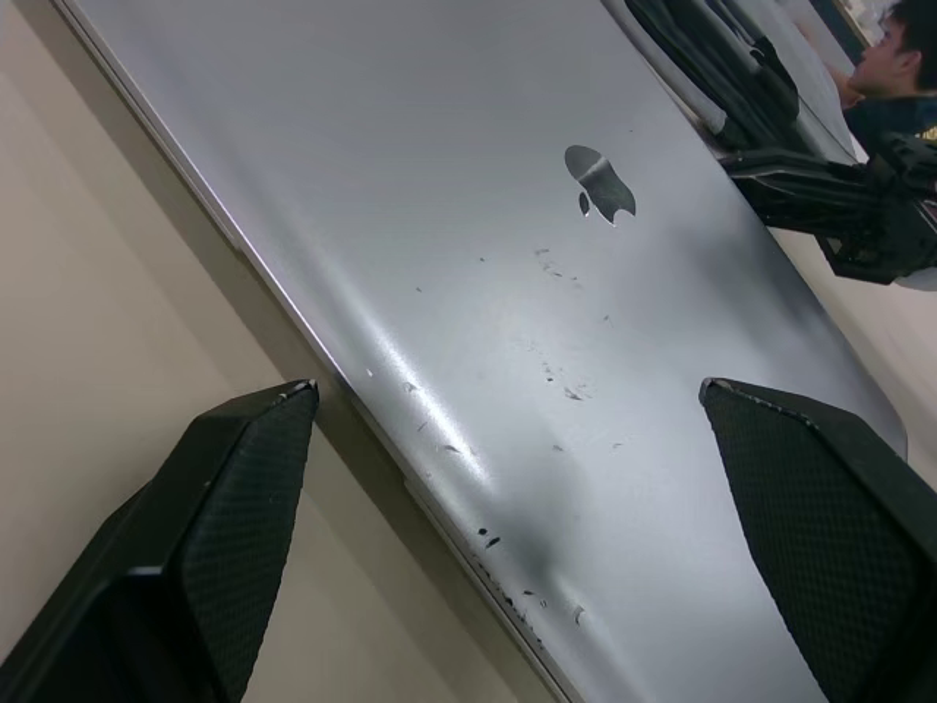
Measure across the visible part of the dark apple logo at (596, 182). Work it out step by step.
Physical size ≈ 2.3 cm
Edge pixels: (578, 146), (614, 218)
Size in pixels = √((614 - 578)² + (218 - 146)²) = 80 px
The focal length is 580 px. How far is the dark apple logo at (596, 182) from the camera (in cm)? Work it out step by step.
Depth = focal length · physical size / size in pixels = 580 · 2.3 / 80 = 16.7 cm
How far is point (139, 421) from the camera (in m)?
0.084
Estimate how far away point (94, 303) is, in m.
0.088
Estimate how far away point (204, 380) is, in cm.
9.1
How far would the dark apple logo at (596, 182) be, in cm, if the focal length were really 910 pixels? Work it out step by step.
Depth = focal length · physical size / size in pixels = 910 · 2.3 / 80 = 26.2 cm
